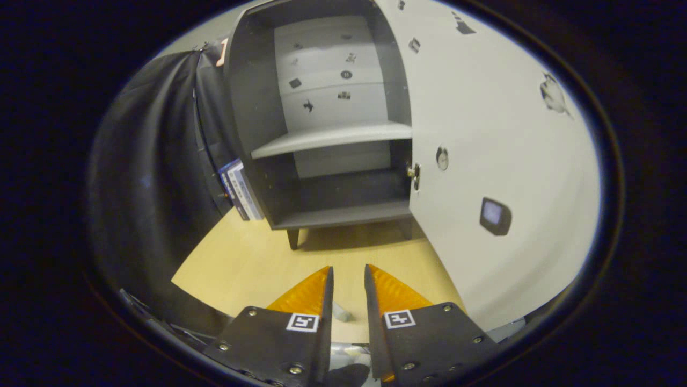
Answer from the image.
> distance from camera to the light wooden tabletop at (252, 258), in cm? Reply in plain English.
The z-distance from the camera to the light wooden tabletop at (252, 258) is 43.0 centimetres.
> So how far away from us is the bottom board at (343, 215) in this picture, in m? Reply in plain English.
In camera coordinates, the bottom board at (343, 215) has a depth of 0.385 metres.
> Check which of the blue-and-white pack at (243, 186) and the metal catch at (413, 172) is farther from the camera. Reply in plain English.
Comparing the blue-and-white pack at (243, 186) with the metal catch at (413, 172), the object at greater depth is the blue-and-white pack.
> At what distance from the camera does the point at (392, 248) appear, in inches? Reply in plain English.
Seen from the camera, the point at (392, 248) lies at a depth of 16.2 inches.
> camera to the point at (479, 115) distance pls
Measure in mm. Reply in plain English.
The distance from the camera to the point at (479, 115) is 115 millimetres.
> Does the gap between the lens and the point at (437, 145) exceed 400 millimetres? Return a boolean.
false
